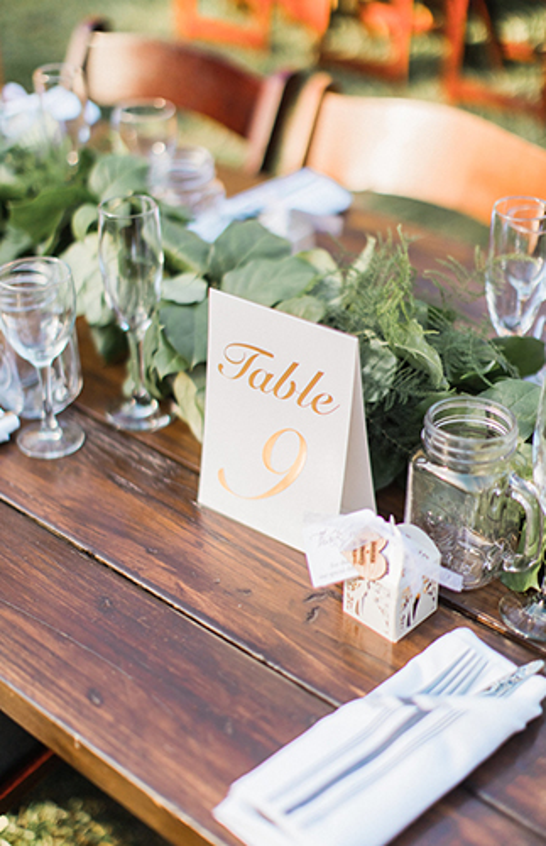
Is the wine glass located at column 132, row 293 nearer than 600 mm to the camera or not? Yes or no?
no
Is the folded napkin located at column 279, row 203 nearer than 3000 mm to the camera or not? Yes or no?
yes
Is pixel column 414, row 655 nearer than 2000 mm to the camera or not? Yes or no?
yes
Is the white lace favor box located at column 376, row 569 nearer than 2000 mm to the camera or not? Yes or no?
yes
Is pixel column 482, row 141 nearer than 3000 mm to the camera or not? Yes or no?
yes
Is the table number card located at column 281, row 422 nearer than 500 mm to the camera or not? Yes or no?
no
